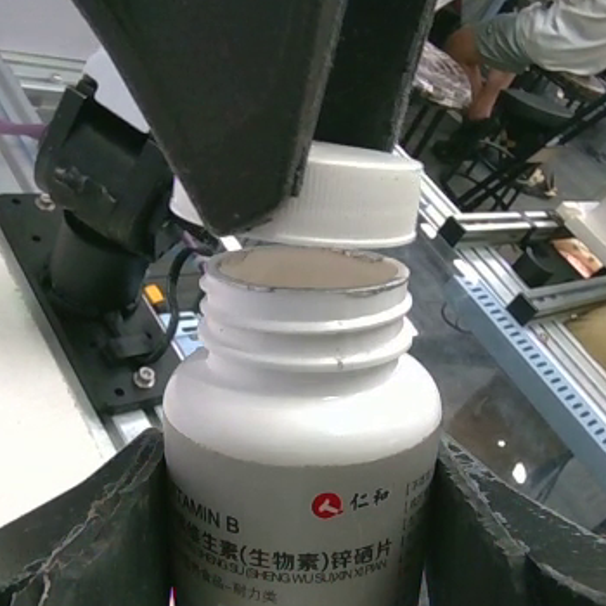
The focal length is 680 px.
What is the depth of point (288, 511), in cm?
10.7
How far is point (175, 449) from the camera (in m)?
0.115
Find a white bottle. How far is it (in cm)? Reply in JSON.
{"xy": [303, 416], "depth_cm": 10.5}
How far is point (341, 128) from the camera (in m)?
0.123
